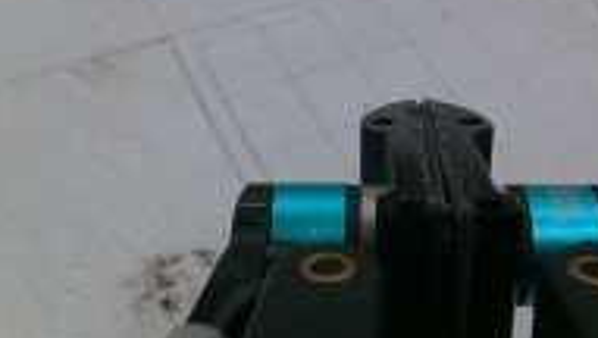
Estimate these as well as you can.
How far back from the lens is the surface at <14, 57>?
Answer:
Roughly 20.0cm
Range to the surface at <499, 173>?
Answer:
Roughly 17.3cm
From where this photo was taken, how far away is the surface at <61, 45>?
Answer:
Roughly 20.3cm
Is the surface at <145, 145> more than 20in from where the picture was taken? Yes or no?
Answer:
No
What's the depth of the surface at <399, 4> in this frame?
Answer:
Roughly 21.6cm
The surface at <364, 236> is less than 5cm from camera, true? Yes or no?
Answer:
No
